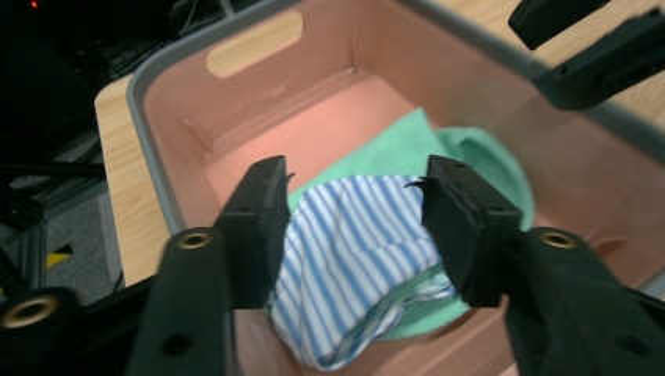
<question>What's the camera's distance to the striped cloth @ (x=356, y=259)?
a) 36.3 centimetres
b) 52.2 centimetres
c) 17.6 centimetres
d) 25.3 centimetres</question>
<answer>c</answer>
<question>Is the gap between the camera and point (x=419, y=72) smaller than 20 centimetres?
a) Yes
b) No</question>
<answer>b</answer>
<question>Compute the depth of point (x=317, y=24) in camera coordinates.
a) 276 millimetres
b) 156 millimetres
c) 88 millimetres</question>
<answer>a</answer>
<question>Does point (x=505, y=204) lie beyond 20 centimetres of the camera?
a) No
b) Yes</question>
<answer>a</answer>
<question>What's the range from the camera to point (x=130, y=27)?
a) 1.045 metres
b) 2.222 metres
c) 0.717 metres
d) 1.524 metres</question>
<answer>d</answer>
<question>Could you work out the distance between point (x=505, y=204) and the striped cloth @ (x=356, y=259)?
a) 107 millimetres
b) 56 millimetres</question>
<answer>a</answer>
